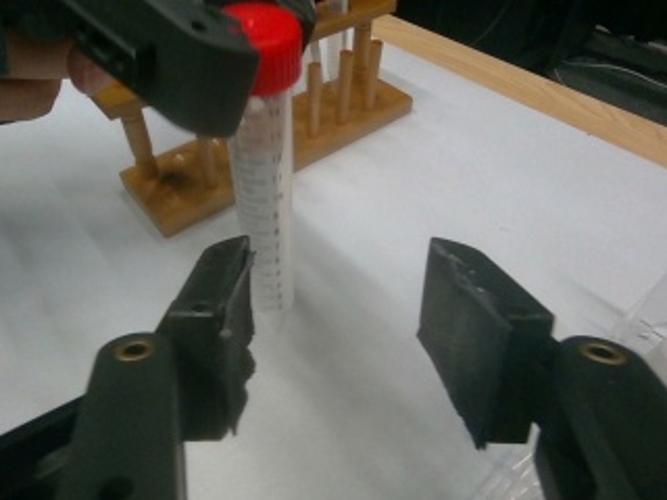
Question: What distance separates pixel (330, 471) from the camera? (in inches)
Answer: The depth is 8.1 inches.

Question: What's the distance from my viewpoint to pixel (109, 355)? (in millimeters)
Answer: The depth is 66 millimeters.

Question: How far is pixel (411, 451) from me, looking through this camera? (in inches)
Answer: Roughly 8.4 inches from the viewpoint.

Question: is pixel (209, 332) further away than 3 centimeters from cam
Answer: yes

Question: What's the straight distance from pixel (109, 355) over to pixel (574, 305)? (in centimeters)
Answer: My estimate is 27.2 centimeters.

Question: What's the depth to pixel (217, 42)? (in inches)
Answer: I'd estimate 3.3 inches.

